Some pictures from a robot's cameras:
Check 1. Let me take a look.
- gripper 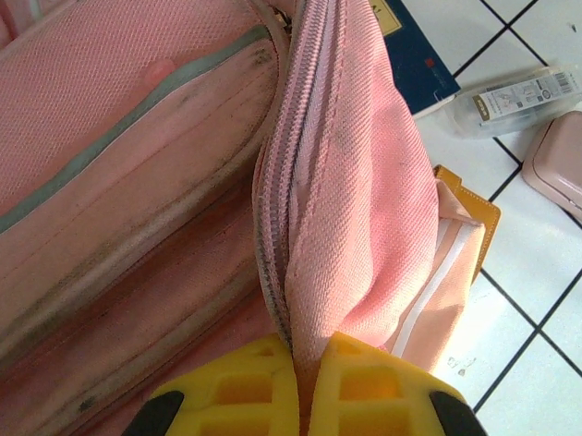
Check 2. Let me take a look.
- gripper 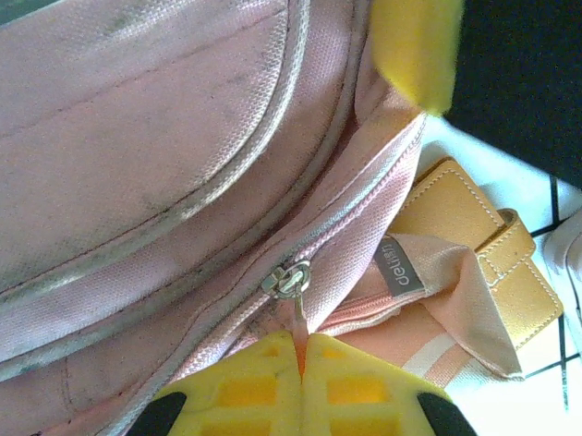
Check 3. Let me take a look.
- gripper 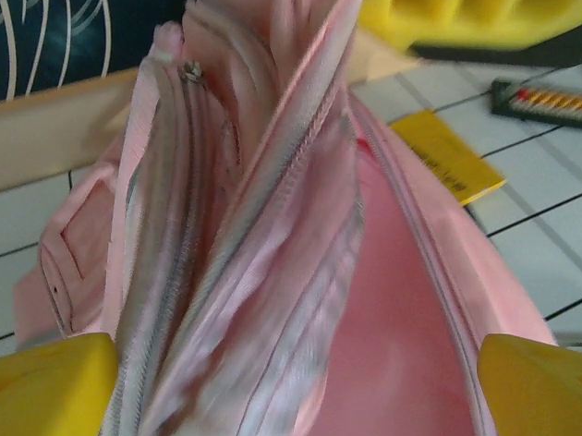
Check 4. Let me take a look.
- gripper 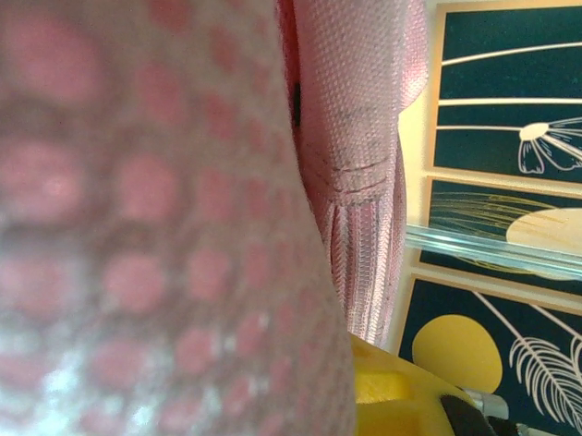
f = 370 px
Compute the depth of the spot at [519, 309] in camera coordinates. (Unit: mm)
approximately 794 millimetres

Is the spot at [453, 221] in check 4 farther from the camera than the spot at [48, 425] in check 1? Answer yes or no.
yes

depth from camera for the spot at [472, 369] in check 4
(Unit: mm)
approximately 764 millimetres

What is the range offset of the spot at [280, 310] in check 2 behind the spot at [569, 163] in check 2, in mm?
approximately 48 millimetres

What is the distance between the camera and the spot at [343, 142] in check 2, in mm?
approximately 115 millimetres

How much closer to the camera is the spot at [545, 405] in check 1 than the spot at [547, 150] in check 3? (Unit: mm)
200 millimetres

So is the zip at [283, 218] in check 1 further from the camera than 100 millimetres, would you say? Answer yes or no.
no

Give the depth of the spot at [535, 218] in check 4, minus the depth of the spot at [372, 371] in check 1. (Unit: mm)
642 millimetres

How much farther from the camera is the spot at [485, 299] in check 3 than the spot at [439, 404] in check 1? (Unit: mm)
88 millimetres

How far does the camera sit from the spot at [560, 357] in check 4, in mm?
approximately 735 millimetres

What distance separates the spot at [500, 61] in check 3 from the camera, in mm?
approximately 92 millimetres

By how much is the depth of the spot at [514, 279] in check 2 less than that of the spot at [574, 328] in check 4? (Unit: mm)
574 millimetres

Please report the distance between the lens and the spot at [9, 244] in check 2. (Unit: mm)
approximately 94 millimetres

